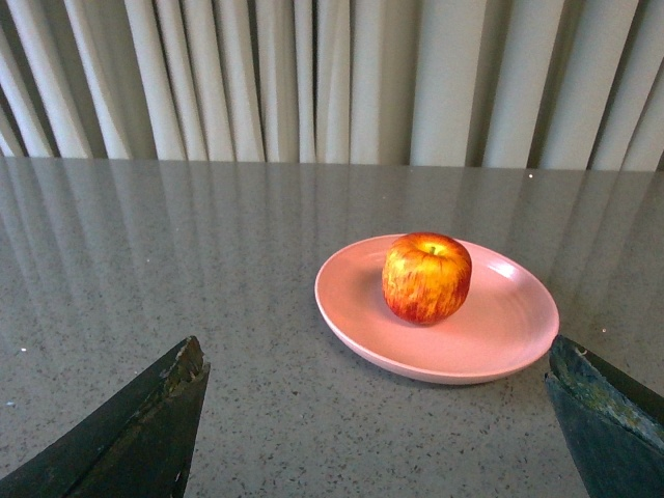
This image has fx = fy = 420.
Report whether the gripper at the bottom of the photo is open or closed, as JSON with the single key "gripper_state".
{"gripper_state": "open"}

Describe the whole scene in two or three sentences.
A red and yellow apple sits on a round pink plate on a speckled grey surface. Pale pleated curtains hang behind it, and two dark gripper fingers reach in from the lower left and right.

Checking: how far is the plate at (498,332) from my camera right now?
I'd estimate 13.0 inches.

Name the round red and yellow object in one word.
Apple

